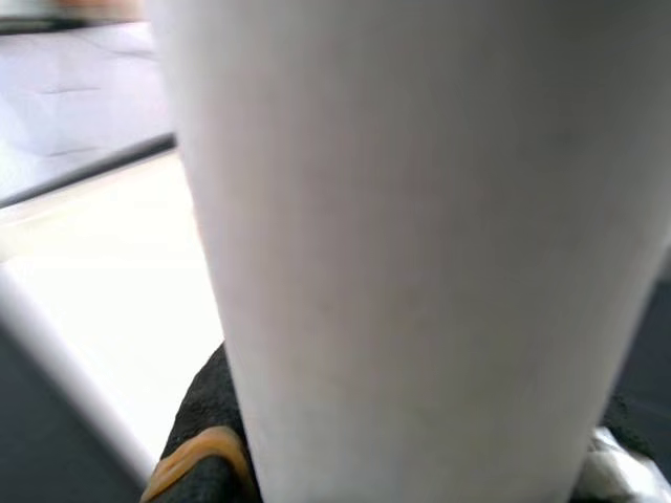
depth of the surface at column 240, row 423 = 0.064 m
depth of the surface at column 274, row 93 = 0.043 m
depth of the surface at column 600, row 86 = 0.040 m
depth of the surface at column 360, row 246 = 0.046 m
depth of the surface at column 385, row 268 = 0.047 m
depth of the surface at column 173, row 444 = 0.061 m
